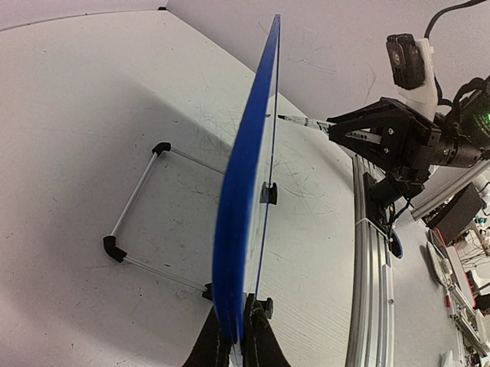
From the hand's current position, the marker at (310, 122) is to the right.
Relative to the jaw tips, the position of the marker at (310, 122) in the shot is higher.
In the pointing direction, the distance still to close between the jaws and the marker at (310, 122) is 191 mm.
